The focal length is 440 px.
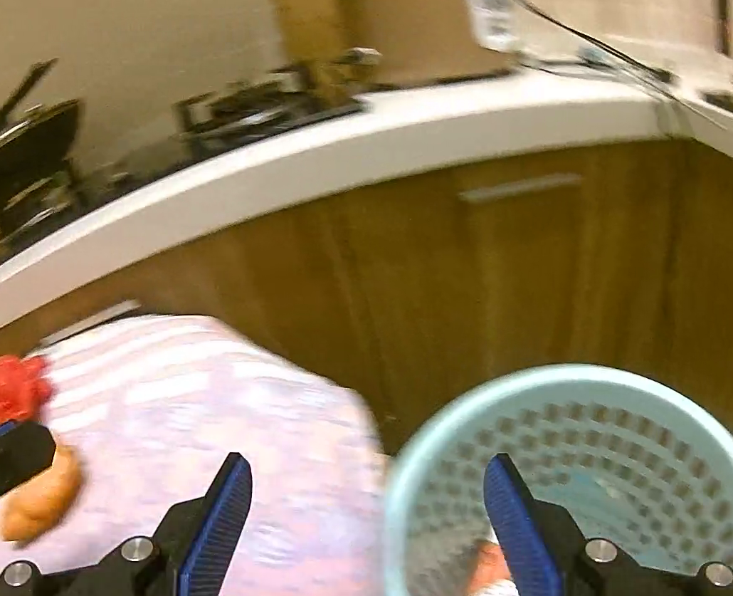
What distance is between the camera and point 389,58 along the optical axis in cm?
52.8

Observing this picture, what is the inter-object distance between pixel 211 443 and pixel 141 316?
0.239 metres

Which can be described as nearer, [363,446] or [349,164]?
[363,446]

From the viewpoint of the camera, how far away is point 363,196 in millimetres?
425

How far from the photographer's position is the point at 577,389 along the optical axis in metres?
0.313

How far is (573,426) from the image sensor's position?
13.03 inches

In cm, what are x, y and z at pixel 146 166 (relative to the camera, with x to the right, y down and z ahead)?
(-28.8, -18.3, 51.3)

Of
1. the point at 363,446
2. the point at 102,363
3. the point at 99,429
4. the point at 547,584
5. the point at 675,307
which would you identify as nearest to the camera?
the point at 547,584

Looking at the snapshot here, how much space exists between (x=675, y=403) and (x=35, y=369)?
581 millimetres

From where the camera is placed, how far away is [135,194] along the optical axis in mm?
423

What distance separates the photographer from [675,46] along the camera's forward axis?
699 mm

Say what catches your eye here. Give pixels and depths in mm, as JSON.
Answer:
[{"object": "pale green perforated wastebasket", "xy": [722, 464], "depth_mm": 221}]

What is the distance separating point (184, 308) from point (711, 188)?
63.6 centimetres

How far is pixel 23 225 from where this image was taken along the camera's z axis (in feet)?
1.839

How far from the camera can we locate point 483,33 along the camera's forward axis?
18.93 inches

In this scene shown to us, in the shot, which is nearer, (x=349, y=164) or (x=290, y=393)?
(x=290, y=393)

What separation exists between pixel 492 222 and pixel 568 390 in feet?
0.713

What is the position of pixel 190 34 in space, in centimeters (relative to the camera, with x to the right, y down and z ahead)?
(-36.6, -57.2, 75.8)
